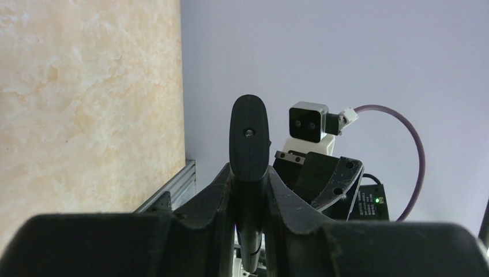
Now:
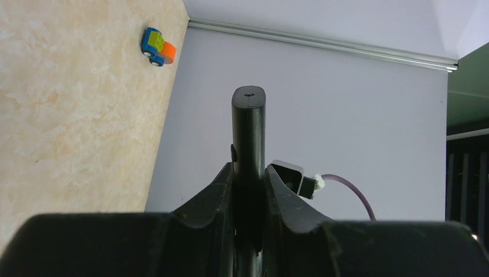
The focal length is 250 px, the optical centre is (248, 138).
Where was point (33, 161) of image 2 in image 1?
[63, 143]
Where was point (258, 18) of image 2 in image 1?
out of view
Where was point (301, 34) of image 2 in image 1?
out of view
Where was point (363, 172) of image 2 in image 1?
[412, 76]
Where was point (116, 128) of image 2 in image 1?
[132, 80]
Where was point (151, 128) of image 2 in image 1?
[169, 66]
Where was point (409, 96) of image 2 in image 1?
out of view
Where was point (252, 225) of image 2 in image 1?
moved
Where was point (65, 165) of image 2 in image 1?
[95, 134]
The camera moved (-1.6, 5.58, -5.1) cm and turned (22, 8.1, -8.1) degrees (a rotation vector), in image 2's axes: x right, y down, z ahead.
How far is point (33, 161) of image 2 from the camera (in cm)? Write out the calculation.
In image 1: (63, 143)
Lens distortion: small
With the camera's turn undone = (63, 143) rotated by (-22, -8.1, 8.1) degrees = (-21, 216)
Shift in y = 216 - 161 = 55 px
Pixels from centre = 216 - 138 = 78 px
Depth = (focal length × move down - pixels from centre × move ahead) / shift = (250 × 5.58 - 78 × (-5.1)) / 55 = (1395 - (-397.8)) / 55 = 1792.8 / 55 = 32.6 cm
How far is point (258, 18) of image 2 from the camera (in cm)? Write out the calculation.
In image 1: out of view, so can't triangulate
Estimated depth ≈ 82.4 cm
